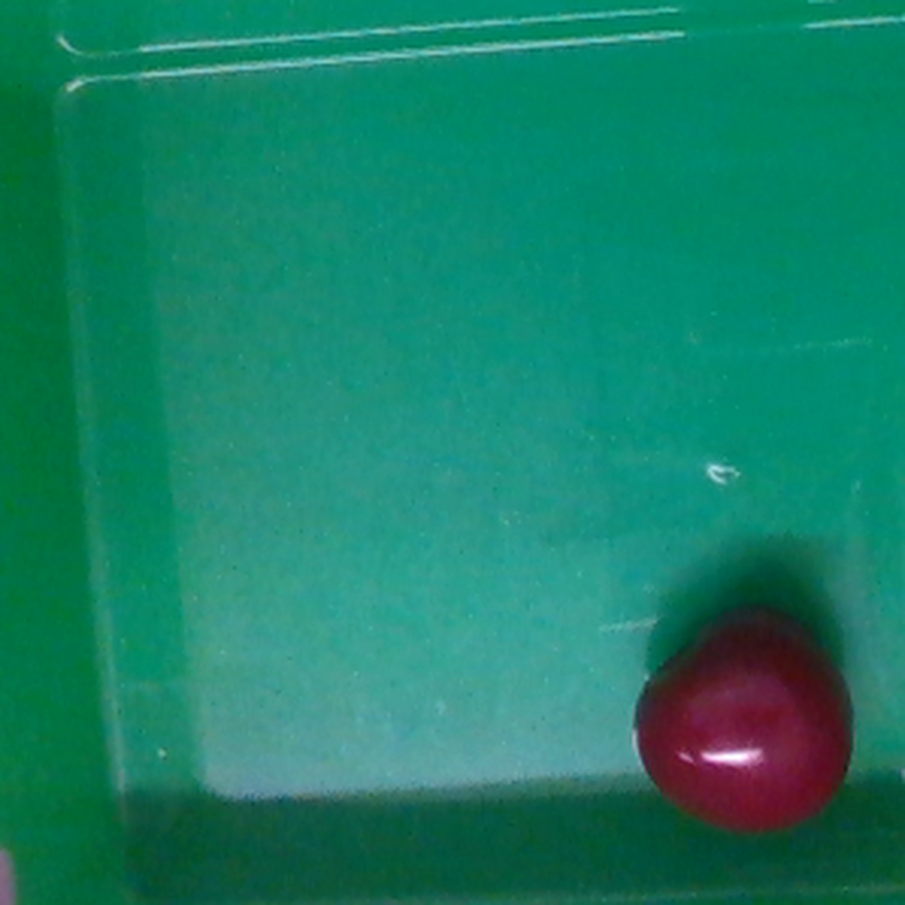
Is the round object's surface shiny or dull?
Its surface is shiny, with a bright highlight on it.

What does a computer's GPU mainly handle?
Graphics and parallel calculations

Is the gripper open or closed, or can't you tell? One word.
Unclear

Quick one: depth of the small round dark-red fruit at (746, 724)?
44.3 cm

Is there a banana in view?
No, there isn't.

Planning a pinch grasp on the small round dark-red fruit at (746, 724): how wide is it?
5.4 cm

